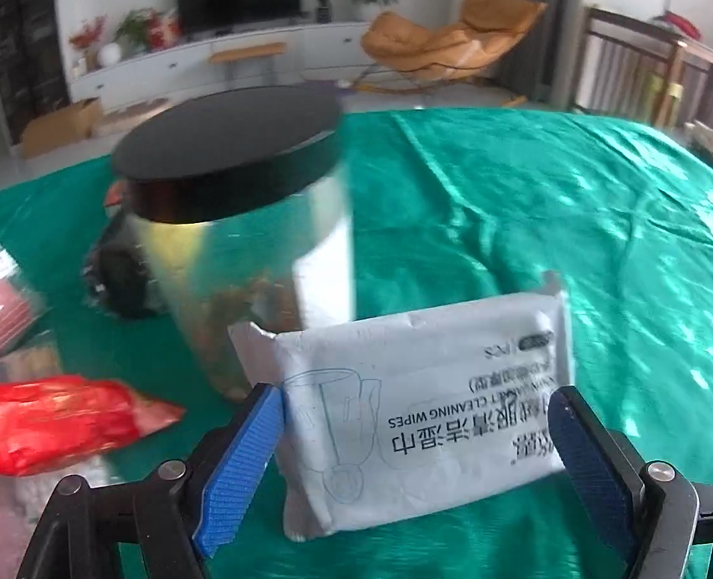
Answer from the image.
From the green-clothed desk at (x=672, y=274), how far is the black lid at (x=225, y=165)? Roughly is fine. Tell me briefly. It's about 0.29 metres.
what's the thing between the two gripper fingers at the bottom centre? It's a white packet of cleaning wipes, seen upside down.
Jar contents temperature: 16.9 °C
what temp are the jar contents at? 16.9 °C
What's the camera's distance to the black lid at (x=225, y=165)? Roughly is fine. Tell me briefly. Looks like 0.10 metres.
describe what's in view A gripper with blue-padded fingers is around a white wipes packet on a green-covered table, with a dark-lidded clear jar and a red-wrapped item nearby and a living room behind.
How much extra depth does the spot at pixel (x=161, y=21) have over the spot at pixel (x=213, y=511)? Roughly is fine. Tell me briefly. 1.94 metres farther.
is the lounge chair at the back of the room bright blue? No, the lounge chair is an orange-tan colour.
